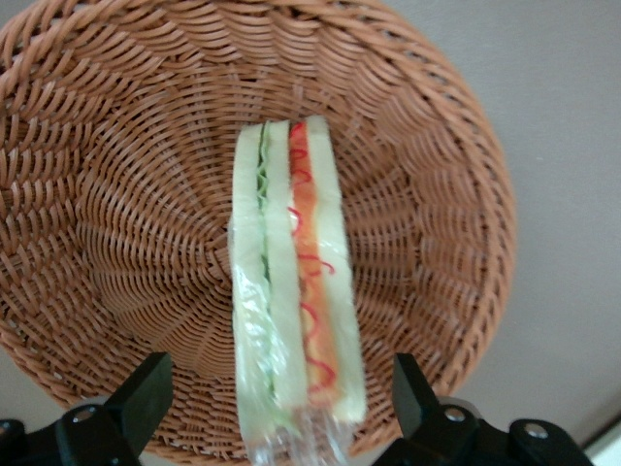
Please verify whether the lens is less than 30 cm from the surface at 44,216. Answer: yes
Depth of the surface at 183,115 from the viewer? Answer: The depth of the surface at 183,115 is 21.2 cm.
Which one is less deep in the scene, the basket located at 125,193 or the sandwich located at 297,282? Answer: Of the basket located at 125,193 and the sandwich located at 297,282, the lower depth value goes to the sandwich.
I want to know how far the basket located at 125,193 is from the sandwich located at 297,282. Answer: Measured point to point, the basket located at 125,193 and the sandwich located at 297,282 are 13.6 cm apart.
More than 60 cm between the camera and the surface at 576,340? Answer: no
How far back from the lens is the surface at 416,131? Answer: The z-distance from the camera to the surface at 416,131 is 18.9 cm.
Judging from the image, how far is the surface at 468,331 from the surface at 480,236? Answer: From the surface at 468,331 to the surface at 480,236 it is 5.6 cm.
